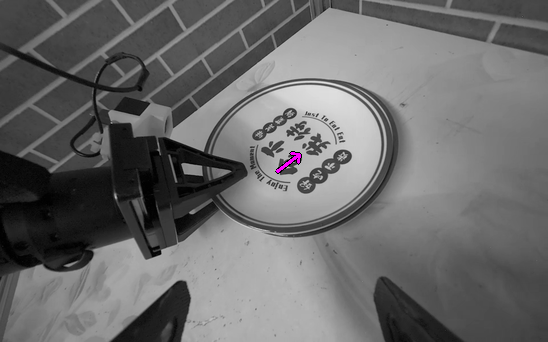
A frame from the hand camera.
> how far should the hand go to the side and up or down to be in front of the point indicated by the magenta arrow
2.7 centimeters to the right / 0.9 centimeters up
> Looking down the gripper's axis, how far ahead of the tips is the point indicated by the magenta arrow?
15.5 centimeters
